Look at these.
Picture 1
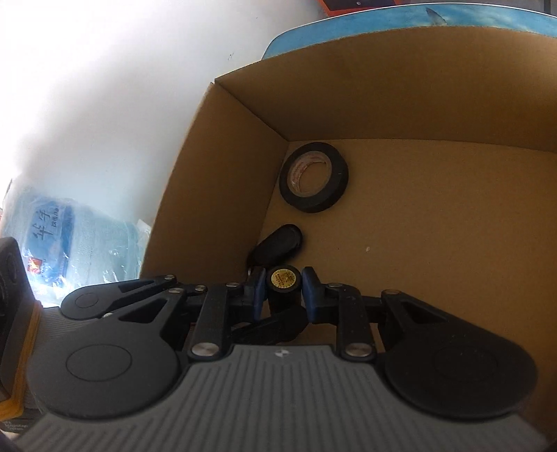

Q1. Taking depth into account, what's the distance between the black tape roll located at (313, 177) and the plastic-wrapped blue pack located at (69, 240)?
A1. That's roughly 56.0 centimeters.

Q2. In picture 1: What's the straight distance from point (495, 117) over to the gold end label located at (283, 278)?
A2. About 18.4 centimeters.

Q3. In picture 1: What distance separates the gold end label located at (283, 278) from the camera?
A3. Roughly 13.0 centimeters from the viewpoint.

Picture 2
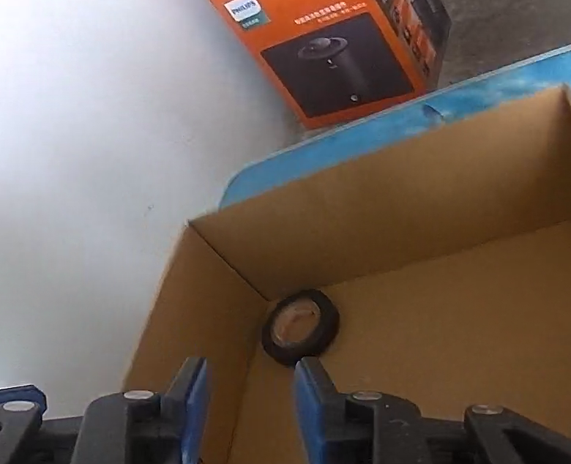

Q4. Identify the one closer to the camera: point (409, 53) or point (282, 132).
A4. That's point (409, 53).

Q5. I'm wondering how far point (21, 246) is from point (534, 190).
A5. They're about 90.3 centimeters apart.

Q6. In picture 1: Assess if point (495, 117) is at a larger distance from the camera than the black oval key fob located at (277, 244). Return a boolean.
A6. False

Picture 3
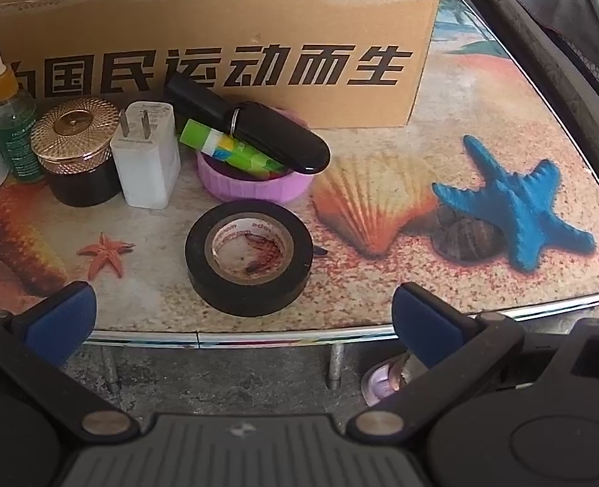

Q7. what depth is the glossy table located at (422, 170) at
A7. It's 30.5 centimeters away.

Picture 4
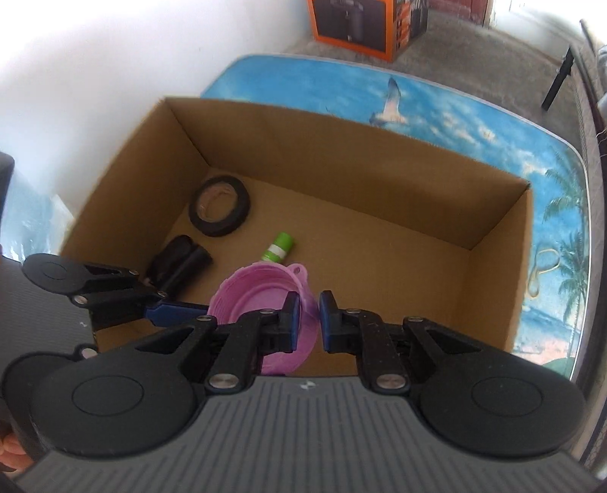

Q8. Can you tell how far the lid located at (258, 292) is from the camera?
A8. Close to 17.7 centimeters.

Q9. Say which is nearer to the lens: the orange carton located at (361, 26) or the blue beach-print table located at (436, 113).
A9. The blue beach-print table, it seems.

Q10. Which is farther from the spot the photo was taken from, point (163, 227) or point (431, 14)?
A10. Point (431, 14) is the more distant one.

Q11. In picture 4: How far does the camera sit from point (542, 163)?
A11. Close to 25.1 centimeters.

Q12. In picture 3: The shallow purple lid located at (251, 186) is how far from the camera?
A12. It's about 25.6 centimeters away.

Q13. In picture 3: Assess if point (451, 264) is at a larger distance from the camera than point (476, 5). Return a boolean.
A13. False

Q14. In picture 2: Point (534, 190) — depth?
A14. About 35.8 centimeters from the camera.

